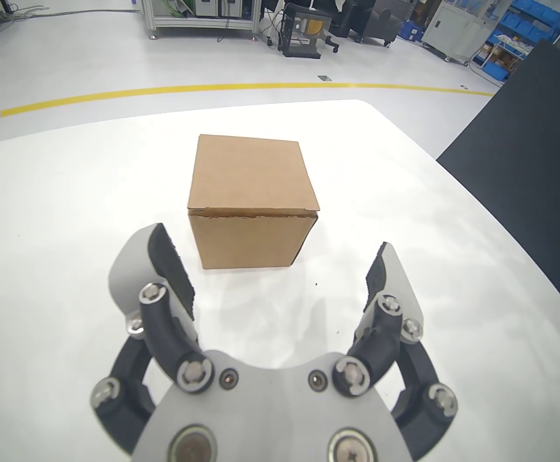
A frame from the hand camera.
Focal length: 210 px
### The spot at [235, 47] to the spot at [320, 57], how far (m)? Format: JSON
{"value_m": 1.09}

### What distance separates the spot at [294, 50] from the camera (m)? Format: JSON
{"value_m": 2.35}

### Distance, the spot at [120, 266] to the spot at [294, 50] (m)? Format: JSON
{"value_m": 3.15}

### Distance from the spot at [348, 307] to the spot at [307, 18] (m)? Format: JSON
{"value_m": 3.12}

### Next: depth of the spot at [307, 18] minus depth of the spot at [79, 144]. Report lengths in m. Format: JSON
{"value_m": 1.89}

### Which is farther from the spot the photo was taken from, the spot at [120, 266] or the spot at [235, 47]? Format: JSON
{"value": "spot at [235, 47]"}

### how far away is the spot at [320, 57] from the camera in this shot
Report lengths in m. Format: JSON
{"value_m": 2.56}

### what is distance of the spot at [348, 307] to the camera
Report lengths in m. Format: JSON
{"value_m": 0.19}

